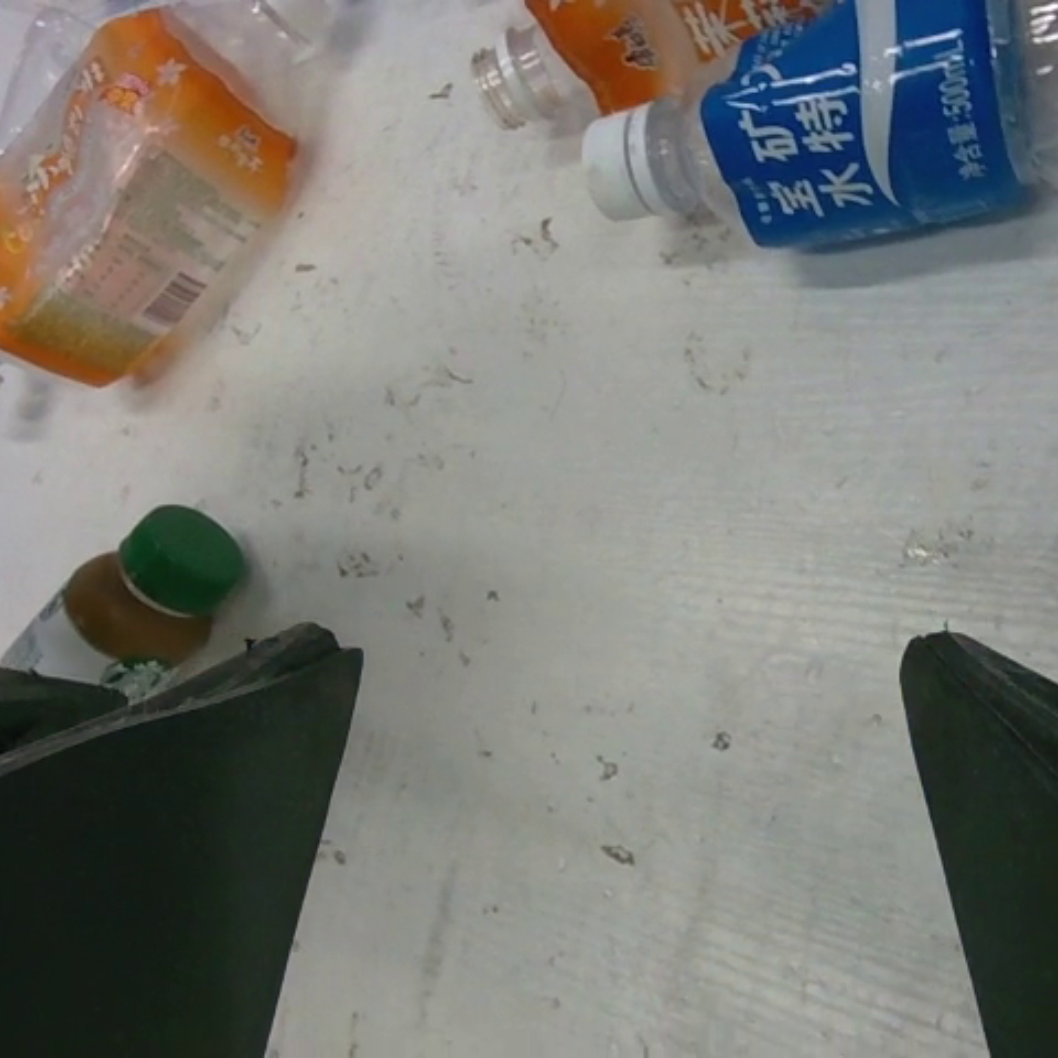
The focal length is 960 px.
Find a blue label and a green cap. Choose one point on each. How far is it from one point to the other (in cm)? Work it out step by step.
Blue label: at (856, 109), depth ~ 21.8 cm
Green cap: at (181, 556), depth ~ 34.2 cm
Difference across the image ~ 24.0 cm
Depth difference = 34.2 - 21.8 = 12.4 cm
Straight-line distance = sqrt(difference across the image**2 + depth difference**2) = sqrt(24.0**2 + 12.4**2) = 27.0 cm
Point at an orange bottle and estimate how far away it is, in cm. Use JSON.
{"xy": [602, 54], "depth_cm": 29.5}
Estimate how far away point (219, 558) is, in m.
0.35
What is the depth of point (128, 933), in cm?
8.6
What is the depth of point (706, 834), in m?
0.26
